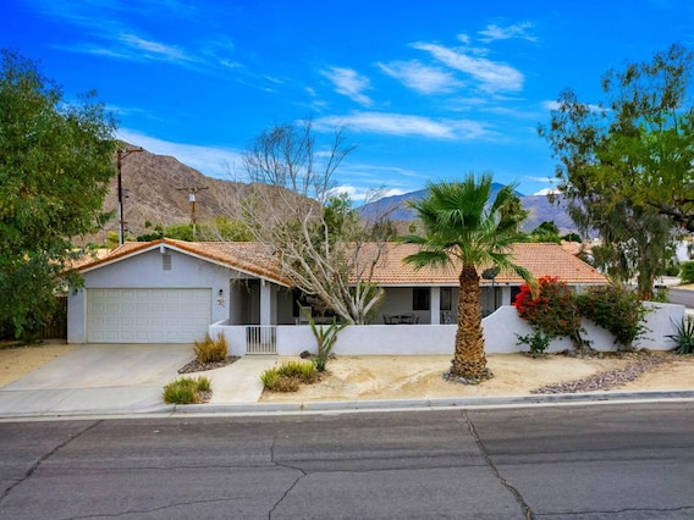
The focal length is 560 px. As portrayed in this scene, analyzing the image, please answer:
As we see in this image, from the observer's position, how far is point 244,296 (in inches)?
903

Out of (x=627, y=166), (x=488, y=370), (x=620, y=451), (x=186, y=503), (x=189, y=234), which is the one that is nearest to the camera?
(x=186, y=503)

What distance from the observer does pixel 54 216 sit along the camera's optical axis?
49.0ft

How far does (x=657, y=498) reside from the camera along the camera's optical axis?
6787 mm

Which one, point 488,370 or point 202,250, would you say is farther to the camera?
point 202,250

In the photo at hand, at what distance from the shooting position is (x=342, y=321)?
19.8 m

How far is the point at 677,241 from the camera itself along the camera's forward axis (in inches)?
1384

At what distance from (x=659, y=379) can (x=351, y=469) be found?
9457 mm

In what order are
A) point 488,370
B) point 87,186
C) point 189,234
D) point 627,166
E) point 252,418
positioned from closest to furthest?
point 252,418 → point 488,370 → point 87,186 → point 627,166 → point 189,234

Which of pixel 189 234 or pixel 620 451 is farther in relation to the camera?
pixel 189 234

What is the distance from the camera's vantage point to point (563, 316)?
1697 cm

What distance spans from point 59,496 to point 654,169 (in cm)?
1975

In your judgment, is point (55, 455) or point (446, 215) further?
point (446, 215)

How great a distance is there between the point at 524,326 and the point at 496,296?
28.0 ft

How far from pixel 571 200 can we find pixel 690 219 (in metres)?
14.6

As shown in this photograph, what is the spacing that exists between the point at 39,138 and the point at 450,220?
35.0 ft

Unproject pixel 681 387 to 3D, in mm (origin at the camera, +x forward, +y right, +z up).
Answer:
(12846, 7729, -2953)

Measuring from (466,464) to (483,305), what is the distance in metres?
18.3

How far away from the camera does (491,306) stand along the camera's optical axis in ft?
84.4

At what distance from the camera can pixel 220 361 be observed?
53.6 feet

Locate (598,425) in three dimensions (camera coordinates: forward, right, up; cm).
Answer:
(1009, 456, -300)

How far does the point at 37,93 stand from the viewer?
16158 mm

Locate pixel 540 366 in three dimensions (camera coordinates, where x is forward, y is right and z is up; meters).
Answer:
(15.30, 5.32, -2.94)
